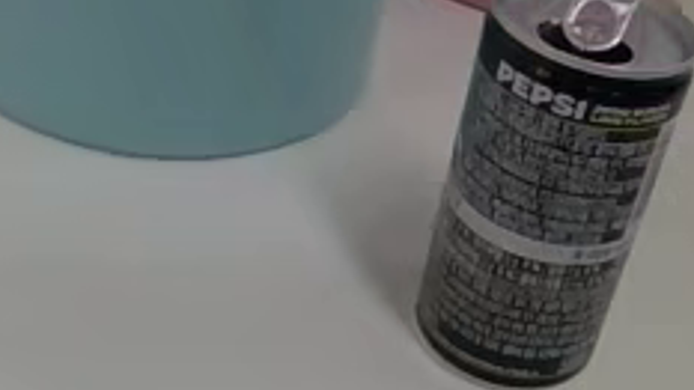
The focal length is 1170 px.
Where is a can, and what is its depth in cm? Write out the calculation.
Location: (558, 177)
Edges: (453, 151), (646, 199)
Apparent size = sqrt((646 - 453)^2 + (199 - 151)^2) = 199 px
True size ≈ 5.0 cm
Distance = focal length * true size / apparent size = 1170 * 5.0 / 199 = 29.4 cm
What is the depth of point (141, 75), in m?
0.357
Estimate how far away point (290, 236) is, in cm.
35.9
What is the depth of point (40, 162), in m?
0.366
